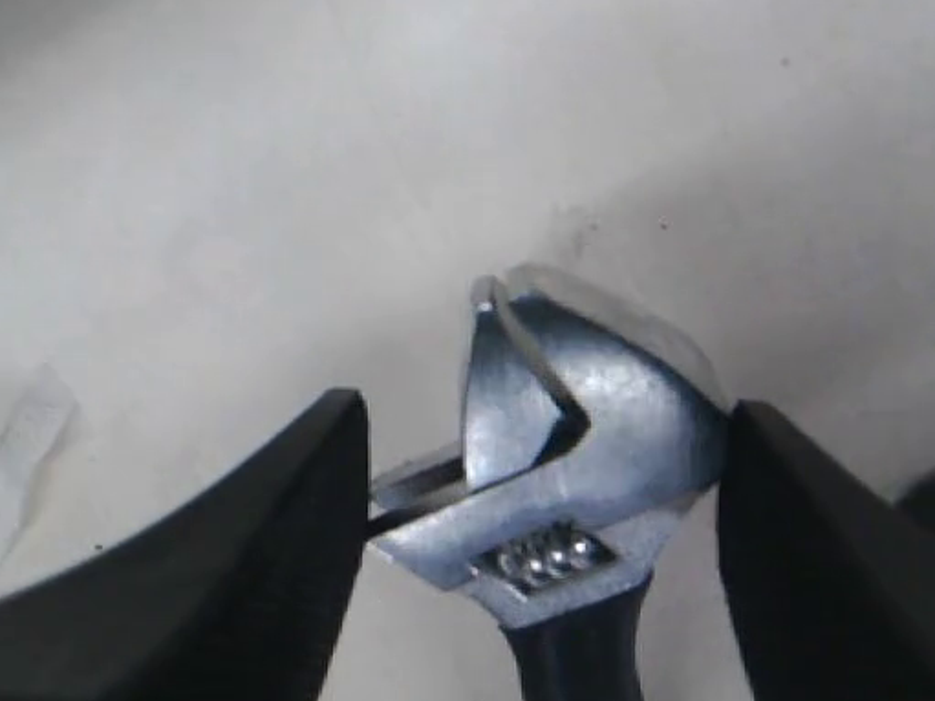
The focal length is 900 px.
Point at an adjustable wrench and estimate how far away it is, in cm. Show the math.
Pixel: (540, 517)
Edges: (499, 623), (606, 294)
Size in pixels = sqrt((606 - 499)^2 + (623 - 294)^2) = 346 px
Actual size ≈ 4.9 cm
Distance from the camera = focal length * actual size / size in pixels = 900 * 4.9 / 346 = 12.7 cm
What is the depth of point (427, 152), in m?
0.173
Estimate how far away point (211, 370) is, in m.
0.189
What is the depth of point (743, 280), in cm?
17.0
